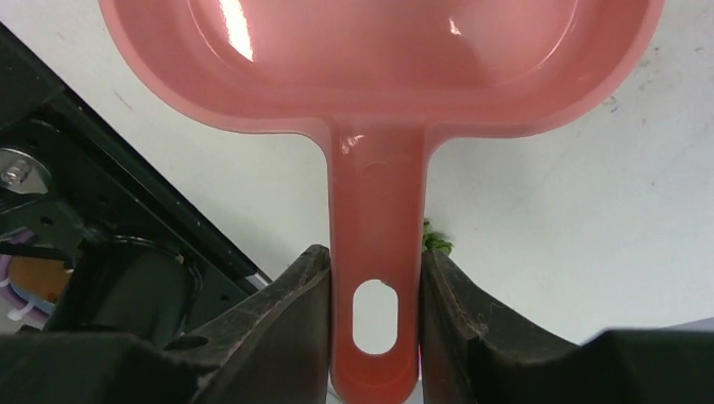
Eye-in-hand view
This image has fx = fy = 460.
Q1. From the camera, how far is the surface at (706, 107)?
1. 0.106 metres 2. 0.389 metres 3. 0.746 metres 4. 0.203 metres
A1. 4. 0.203 metres

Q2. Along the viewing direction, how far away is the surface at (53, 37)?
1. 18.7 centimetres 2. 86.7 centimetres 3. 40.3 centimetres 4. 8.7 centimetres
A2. 1. 18.7 centimetres

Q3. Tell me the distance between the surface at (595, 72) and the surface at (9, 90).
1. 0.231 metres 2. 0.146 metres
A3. 1. 0.231 metres

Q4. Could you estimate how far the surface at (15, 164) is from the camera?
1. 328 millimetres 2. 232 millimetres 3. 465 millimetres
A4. 2. 232 millimetres

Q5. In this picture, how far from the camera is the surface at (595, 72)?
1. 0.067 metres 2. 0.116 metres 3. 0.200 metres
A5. 2. 0.116 metres

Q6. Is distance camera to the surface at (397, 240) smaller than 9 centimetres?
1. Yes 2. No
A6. 2. No

